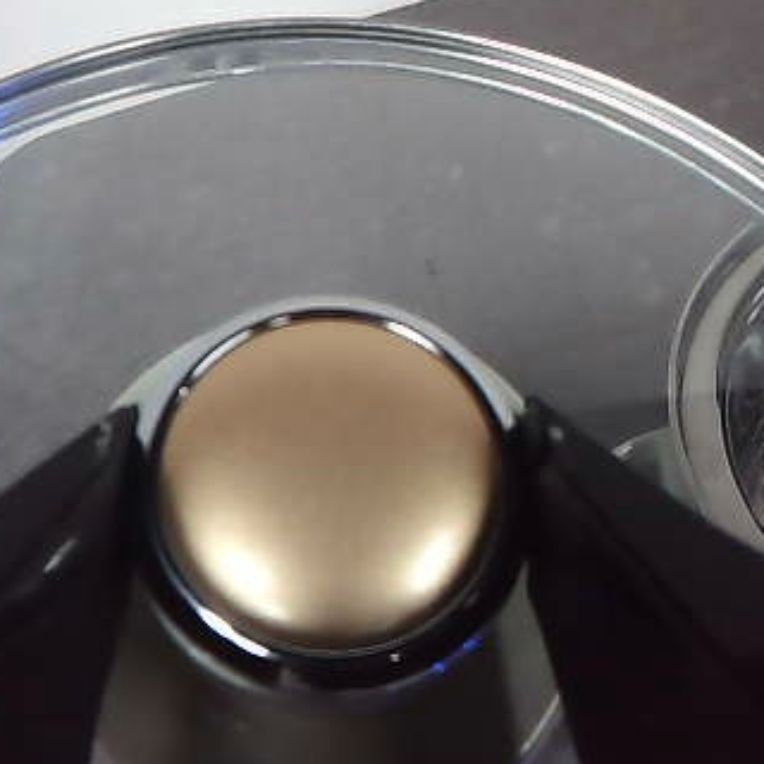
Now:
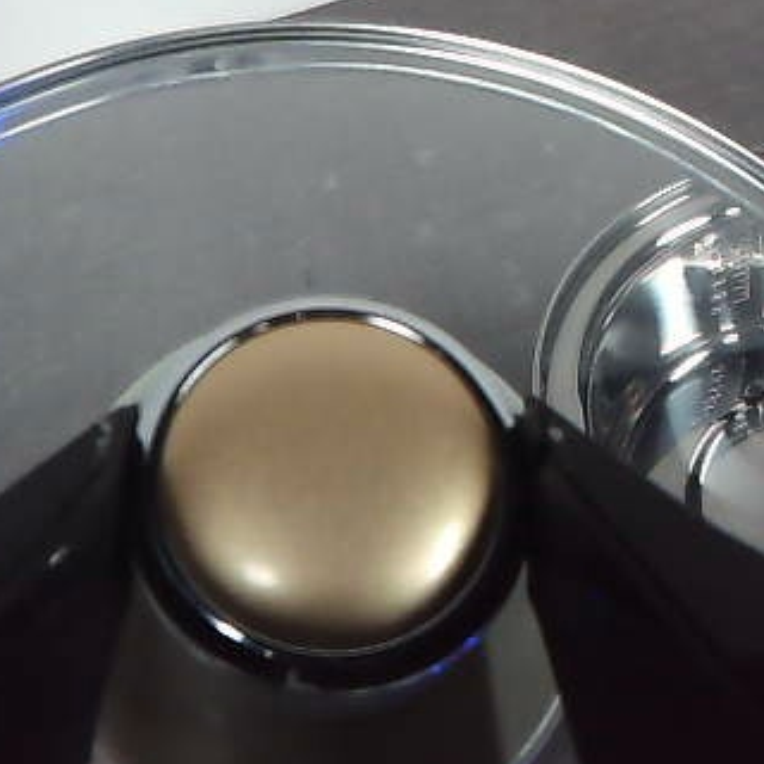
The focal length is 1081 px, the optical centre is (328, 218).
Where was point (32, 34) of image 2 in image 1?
[166, 16]
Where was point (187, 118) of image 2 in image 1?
[314, 102]
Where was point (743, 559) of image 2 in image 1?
on the gripper
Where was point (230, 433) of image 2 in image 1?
moved
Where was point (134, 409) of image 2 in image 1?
on the gripper
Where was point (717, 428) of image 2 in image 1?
out of view
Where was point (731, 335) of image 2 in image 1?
out of view
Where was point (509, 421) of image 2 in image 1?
on the gripper
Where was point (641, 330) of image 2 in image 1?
out of view
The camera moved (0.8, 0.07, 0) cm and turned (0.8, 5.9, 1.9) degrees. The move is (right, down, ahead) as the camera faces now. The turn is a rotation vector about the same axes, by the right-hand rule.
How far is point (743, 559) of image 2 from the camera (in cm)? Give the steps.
Match in image 1: it moves with the camera, so can't triangulate
Depth by eye ≈ 9.1 cm
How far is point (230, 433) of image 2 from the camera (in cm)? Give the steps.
Match in image 1: it moved, so can't triangulate
Depth by eye ≈ 11.2 cm
